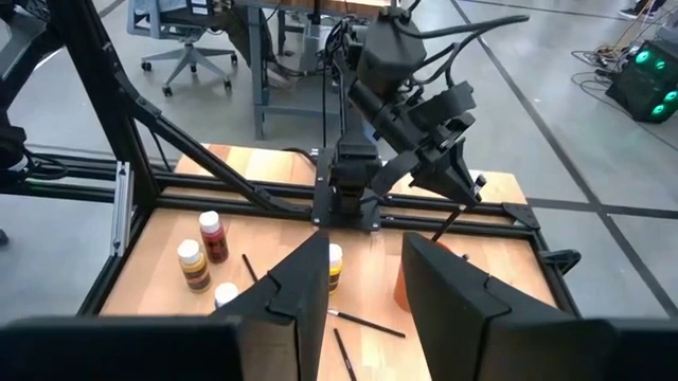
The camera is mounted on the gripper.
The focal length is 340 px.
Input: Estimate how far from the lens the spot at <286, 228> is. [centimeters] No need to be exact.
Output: Approximately 63 centimeters.
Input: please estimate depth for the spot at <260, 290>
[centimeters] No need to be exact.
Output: It's roughly 7 centimeters from the lens.
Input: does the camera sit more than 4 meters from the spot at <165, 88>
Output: no
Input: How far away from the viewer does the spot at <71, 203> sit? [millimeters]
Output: Maybe 1618 millimeters.
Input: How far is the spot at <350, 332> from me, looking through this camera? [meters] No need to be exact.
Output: The depth is 0.51 meters.
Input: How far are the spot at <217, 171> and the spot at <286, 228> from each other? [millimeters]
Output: approx 158 millimeters
